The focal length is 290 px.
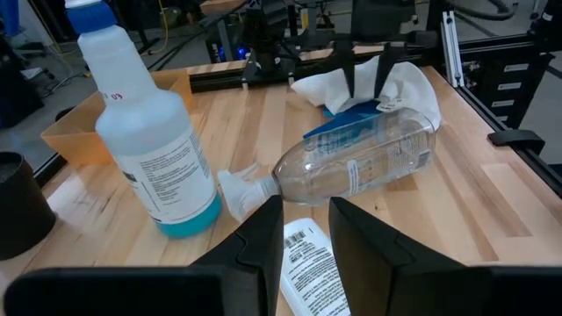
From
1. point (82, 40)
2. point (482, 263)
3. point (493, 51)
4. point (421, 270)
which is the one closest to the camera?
point (421, 270)

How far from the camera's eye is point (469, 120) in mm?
444

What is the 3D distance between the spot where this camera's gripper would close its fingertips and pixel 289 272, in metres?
0.167

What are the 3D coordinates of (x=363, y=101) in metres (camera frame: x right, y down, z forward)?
(0.138, -0.102, 0.489)

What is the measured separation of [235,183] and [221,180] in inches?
0.79

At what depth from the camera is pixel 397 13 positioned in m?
0.352

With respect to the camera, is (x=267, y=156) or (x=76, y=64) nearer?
(x=267, y=156)

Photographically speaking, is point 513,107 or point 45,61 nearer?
point 513,107

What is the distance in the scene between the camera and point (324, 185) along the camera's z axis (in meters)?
0.316

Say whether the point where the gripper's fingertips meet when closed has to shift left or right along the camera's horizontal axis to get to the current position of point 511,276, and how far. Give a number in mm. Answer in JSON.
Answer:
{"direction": "right", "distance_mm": 18}

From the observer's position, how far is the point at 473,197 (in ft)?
1.081

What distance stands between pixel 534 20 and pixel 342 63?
0.519 meters

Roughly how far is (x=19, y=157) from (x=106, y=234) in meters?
0.150

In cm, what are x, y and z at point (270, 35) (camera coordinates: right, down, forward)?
(-2.7, -26.1, 59.2)

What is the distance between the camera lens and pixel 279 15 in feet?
1.888

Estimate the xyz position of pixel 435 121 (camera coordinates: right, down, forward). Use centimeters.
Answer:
(23.8, -6.1, 43.9)

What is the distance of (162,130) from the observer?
0.265 meters

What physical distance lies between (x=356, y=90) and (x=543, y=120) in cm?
202.0

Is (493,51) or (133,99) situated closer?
(133,99)

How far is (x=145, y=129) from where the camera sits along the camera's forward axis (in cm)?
25.7

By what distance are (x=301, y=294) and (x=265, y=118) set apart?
366 mm

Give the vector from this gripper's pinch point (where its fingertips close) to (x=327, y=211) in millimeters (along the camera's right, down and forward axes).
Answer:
(43, 42, 235)

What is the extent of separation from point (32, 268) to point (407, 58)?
740 millimetres

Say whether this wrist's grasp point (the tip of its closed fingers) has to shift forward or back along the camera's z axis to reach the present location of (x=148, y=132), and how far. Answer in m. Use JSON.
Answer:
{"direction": "forward", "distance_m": 0.150}

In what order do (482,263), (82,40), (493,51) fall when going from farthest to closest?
1. (493,51)
2. (482,263)
3. (82,40)

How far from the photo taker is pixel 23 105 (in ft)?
10.061

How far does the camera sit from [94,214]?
39.8cm
